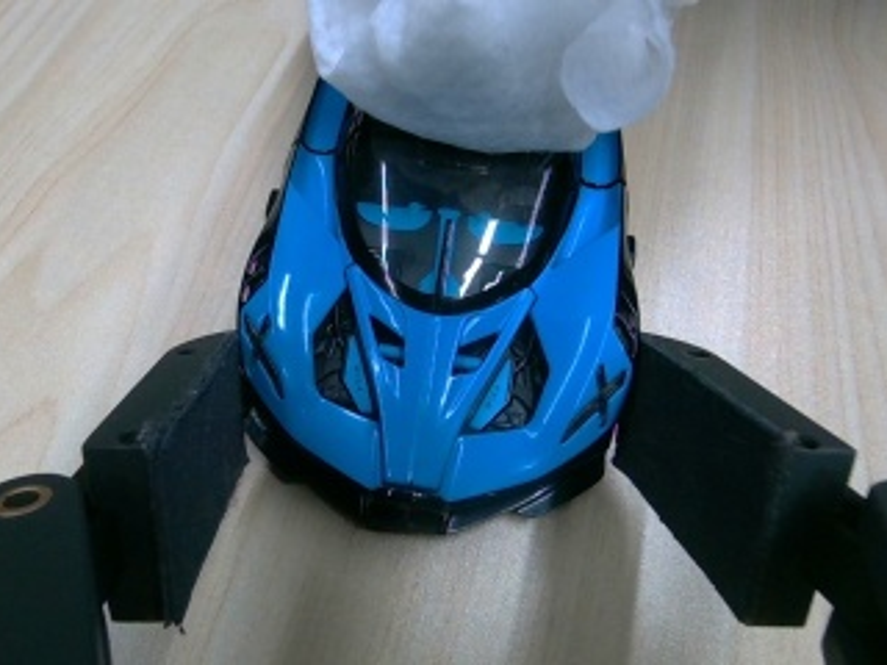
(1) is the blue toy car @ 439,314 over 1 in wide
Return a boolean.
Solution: true
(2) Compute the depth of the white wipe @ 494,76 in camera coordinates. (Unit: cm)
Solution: around 8.4 cm
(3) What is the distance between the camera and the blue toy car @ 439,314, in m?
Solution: around 0.088 m
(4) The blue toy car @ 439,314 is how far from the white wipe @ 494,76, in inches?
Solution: around 1.4 in
